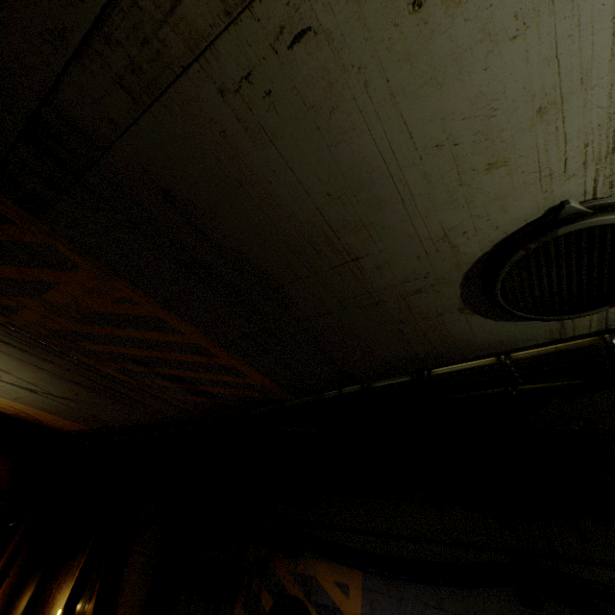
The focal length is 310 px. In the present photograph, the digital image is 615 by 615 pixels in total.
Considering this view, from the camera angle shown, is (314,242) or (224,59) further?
(314,242)

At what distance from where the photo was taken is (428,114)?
1.22 metres

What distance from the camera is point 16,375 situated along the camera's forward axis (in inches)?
183

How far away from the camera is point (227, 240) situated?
6.23ft

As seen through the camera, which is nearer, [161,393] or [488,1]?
[488,1]

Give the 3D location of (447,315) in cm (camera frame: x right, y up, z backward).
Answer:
(98, -6, -216)

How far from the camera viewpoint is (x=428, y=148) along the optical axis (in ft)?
4.33

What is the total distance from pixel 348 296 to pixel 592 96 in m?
1.45

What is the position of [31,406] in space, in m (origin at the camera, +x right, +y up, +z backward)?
(-5.52, -1.99, -6.15)

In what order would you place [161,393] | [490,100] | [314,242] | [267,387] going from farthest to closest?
[161,393], [267,387], [314,242], [490,100]

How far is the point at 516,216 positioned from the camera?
1.51 meters

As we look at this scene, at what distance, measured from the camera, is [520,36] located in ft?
3.31

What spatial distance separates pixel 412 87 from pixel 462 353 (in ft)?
6.55

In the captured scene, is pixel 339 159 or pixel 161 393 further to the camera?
pixel 161 393

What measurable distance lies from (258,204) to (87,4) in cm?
93

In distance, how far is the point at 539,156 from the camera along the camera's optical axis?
1.28 m

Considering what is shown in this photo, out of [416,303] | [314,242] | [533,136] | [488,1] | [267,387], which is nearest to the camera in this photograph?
[488,1]

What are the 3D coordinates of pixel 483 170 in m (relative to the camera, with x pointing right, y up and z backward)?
(0.78, 0.60, -1.36)

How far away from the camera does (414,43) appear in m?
1.06

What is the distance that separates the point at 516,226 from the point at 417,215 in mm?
491

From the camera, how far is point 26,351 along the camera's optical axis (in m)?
3.82

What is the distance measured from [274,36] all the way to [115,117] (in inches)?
32.3

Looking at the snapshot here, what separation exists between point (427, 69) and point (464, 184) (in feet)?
1.68
